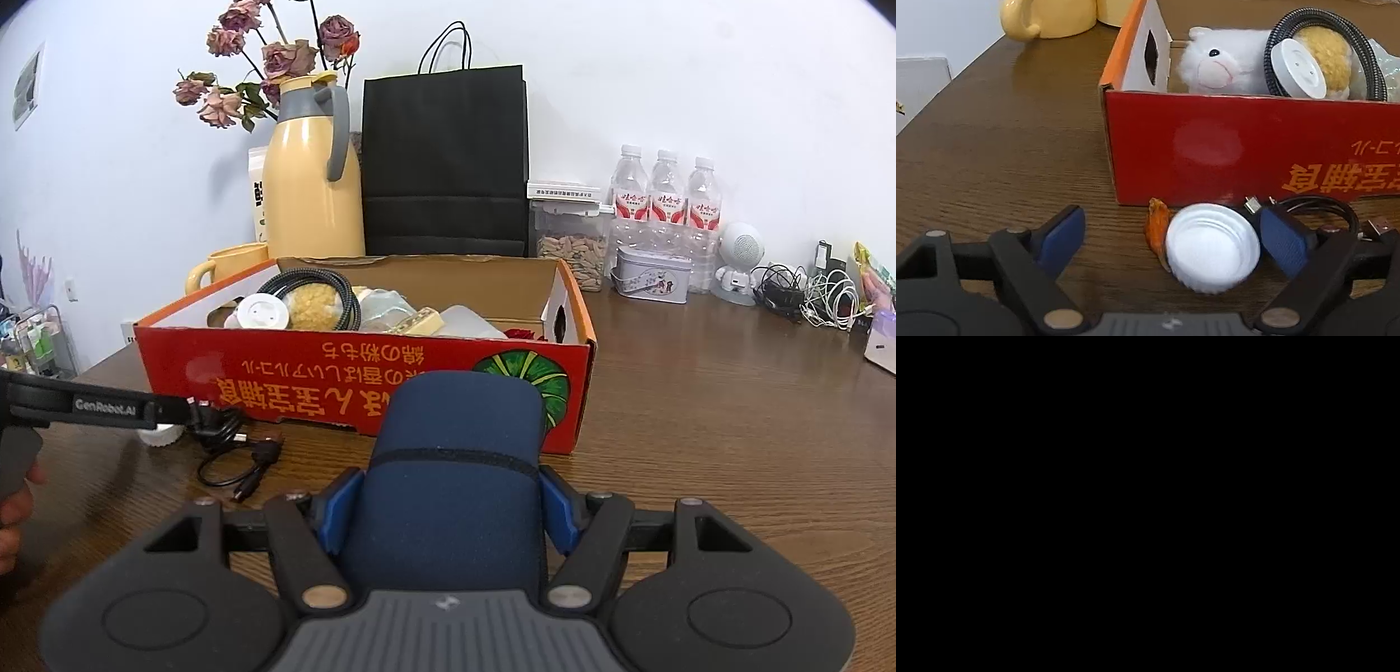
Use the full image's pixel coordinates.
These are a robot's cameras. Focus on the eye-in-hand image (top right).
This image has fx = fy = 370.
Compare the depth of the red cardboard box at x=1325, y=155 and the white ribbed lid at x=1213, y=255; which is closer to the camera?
the white ribbed lid
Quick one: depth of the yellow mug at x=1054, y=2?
384 millimeters
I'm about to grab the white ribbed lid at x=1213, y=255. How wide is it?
40 millimeters
